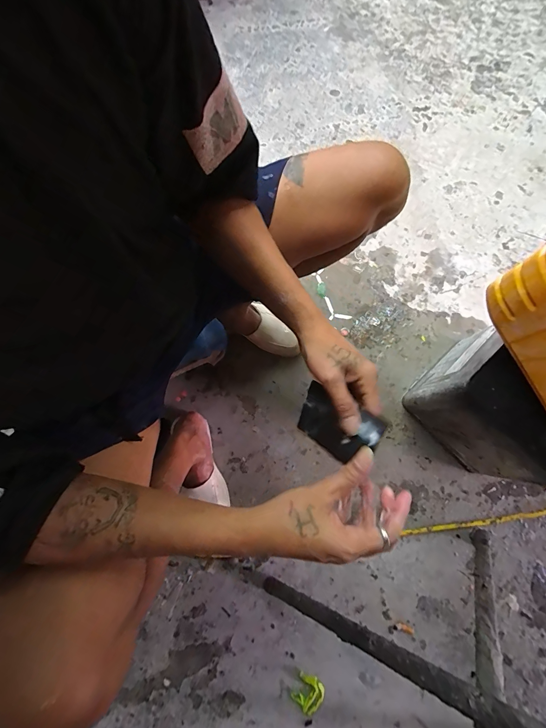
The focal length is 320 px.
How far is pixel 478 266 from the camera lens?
82.9cm

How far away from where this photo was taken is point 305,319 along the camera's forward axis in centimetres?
37.6

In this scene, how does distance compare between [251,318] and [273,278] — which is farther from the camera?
[251,318]

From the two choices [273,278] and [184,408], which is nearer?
[273,278]

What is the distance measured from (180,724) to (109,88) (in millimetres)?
969

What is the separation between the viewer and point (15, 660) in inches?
11.13

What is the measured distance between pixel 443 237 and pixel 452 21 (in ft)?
2.618

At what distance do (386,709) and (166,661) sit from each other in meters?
0.445

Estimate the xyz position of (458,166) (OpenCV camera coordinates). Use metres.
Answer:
(0.532, -0.565, 0.895)

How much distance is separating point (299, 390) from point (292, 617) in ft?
1.566

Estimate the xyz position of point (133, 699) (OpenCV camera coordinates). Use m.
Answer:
(-0.269, 0.649, 0.653)

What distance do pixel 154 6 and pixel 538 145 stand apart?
3.896 ft

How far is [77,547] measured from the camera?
29.3 cm

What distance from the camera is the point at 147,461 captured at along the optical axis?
17.86 inches

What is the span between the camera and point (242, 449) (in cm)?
75.2

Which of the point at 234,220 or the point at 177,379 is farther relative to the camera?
the point at 177,379

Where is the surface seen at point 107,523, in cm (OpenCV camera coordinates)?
(-14.7, 14.2, 30.0)

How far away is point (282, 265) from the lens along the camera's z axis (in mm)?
387

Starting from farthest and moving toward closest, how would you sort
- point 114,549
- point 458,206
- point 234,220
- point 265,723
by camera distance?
point 458,206 > point 265,723 > point 234,220 > point 114,549

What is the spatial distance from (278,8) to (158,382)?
52.32 inches

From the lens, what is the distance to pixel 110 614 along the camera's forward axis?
1.067 ft

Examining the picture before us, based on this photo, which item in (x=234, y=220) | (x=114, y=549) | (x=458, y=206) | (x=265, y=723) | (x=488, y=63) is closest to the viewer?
(x=114, y=549)

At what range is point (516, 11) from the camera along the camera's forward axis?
1027 mm
